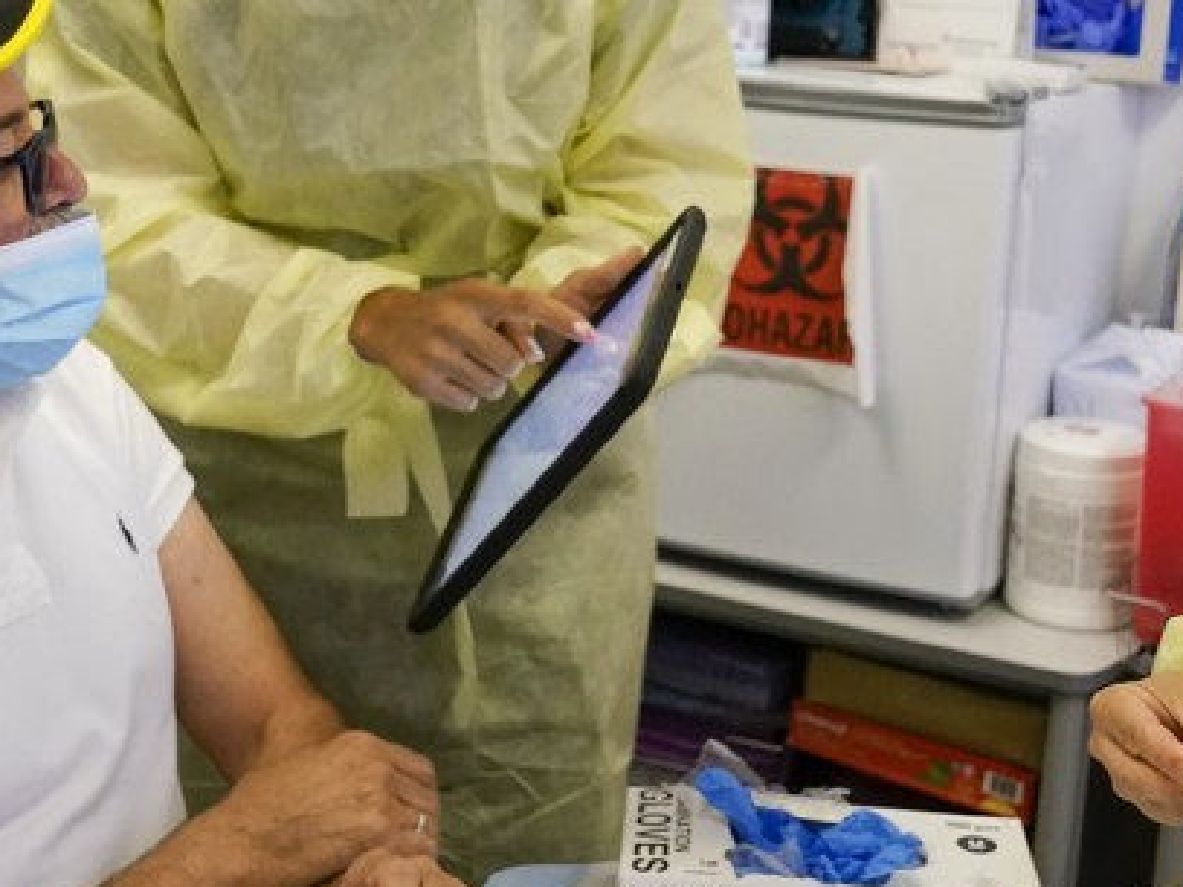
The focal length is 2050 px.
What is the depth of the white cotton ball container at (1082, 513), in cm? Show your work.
Opposite edges: (1084, 419), (1068, 632)
Actual span: about 24.6 cm
Span in the image = sqrt((1084 - 1068)^2 + (632 - 419)^2) = 214 px
Distance from the camera = focal length * actual span / span in the image = 2050 * 24.6 / 214 = 235.7 cm
